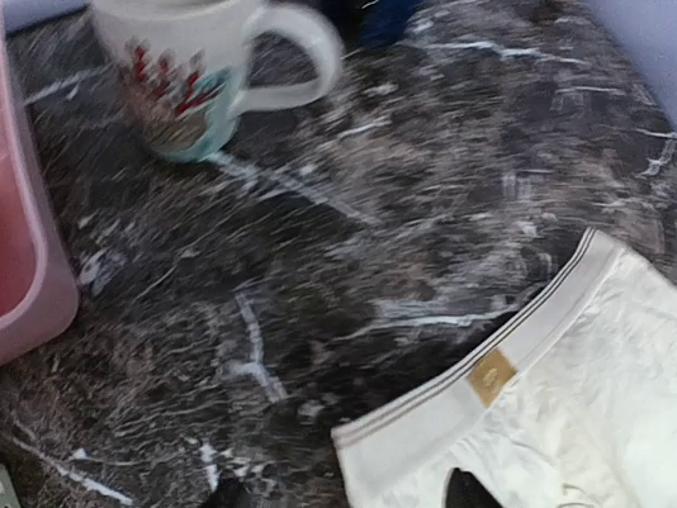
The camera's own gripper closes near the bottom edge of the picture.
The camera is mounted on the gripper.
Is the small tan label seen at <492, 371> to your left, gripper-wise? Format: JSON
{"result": false}

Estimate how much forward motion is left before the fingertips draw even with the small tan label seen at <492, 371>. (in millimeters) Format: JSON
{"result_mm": 166}

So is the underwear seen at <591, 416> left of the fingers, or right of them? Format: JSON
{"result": "right"}

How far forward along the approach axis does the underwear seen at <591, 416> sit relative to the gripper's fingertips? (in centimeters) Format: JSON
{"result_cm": 15}

